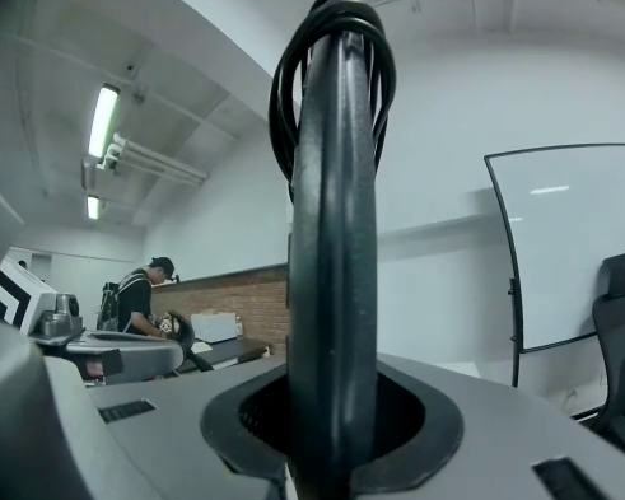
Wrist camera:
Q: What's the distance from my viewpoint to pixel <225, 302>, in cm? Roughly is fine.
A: It's roughly 214 cm from the lens.
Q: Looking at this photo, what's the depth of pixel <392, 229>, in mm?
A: 1004 mm or so.
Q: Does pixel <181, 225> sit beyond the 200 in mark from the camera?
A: No.
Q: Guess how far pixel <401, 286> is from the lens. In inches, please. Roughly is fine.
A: 43 in.
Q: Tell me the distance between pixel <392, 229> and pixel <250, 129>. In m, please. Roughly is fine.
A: Somewhere around 2.12 m.
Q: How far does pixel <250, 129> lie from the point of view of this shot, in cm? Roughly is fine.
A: It's roughly 210 cm from the lens.
